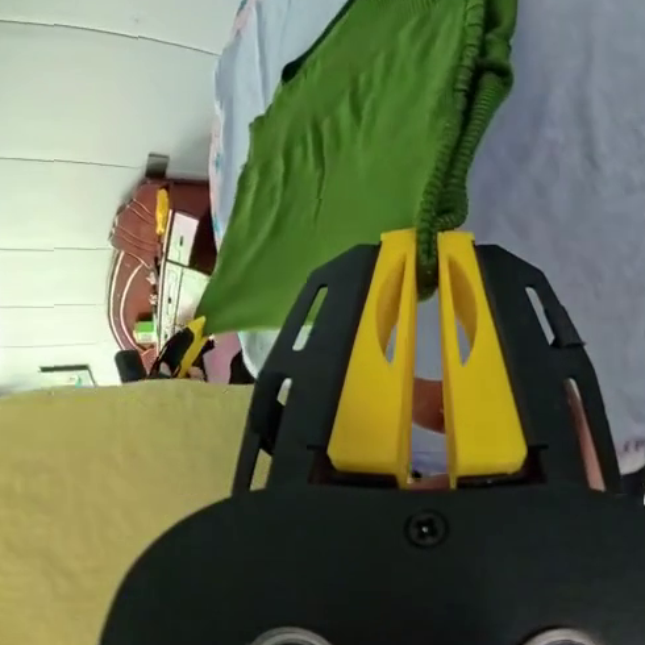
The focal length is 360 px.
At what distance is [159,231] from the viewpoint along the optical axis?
5.659 ft

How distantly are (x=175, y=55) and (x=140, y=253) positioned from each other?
110.5 centimetres

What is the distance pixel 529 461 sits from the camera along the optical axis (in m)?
0.059

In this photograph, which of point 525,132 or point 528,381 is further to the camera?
point 525,132

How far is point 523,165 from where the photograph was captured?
23.0cm

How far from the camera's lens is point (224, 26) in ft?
3.466

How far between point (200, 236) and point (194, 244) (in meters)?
0.057

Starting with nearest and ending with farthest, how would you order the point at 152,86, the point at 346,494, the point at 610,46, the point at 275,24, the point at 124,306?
the point at 346,494 → the point at 610,46 → the point at 275,24 → the point at 152,86 → the point at 124,306

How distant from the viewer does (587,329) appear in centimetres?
20.9

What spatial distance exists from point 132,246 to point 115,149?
0.590 m

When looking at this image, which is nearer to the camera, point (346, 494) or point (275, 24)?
point (346, 494)

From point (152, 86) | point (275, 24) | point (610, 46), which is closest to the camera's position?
point (610, 46)

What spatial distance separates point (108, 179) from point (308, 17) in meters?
1.423

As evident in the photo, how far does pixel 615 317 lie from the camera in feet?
0.626

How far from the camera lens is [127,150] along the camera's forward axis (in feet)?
4.719

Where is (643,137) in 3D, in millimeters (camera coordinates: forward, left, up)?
(149, -199, 112)

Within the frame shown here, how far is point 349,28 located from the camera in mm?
366

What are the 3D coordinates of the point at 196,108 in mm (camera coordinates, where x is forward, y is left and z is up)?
(1360, 581, 844)

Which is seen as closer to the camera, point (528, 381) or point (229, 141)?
point (528, 381)

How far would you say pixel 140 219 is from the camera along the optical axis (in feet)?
5.687

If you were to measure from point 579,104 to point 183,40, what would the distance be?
1417 mm

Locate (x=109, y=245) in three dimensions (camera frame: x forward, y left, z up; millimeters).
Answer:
(1940, 1229, 366)

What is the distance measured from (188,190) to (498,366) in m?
1.846
